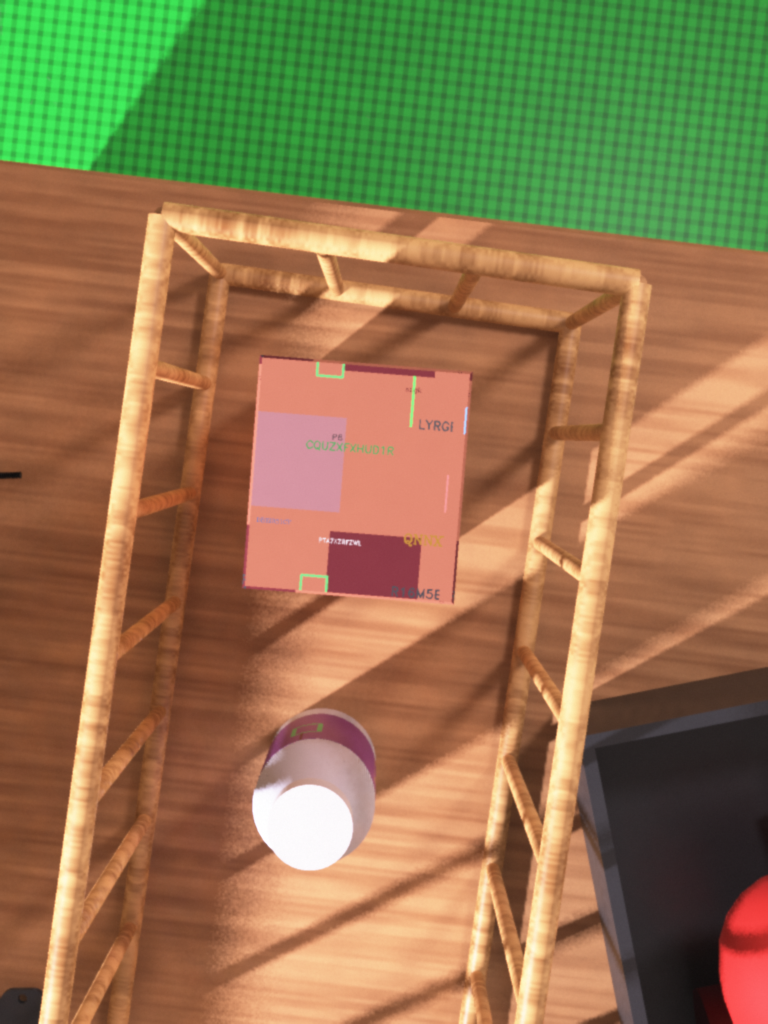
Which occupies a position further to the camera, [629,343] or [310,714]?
[310,714]

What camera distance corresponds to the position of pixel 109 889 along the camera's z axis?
640 millimetres

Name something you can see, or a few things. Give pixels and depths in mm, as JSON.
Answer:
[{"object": "bottle", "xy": [316, 789], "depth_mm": 635}]

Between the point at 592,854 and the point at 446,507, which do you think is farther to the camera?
the point at 592,854

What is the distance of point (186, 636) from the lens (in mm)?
762

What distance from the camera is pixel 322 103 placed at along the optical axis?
1.58 meters

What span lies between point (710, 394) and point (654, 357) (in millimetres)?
28

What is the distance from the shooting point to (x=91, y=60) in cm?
158.4

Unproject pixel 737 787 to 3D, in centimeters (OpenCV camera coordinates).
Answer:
(14.8, 11.5, 76.2)

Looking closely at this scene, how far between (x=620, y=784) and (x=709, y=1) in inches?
39.70

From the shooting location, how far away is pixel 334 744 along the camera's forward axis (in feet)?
2.24

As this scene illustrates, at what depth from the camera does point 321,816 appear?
63.6 cm

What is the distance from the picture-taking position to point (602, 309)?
24.89 inches

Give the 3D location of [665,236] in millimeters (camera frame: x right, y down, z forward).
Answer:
(246, -240, 1590)

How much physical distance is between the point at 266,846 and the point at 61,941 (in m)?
0.21

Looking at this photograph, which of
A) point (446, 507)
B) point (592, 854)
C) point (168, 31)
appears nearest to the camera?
point (446, 507)

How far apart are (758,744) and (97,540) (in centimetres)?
28.9

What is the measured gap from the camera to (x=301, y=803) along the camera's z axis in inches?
25.02
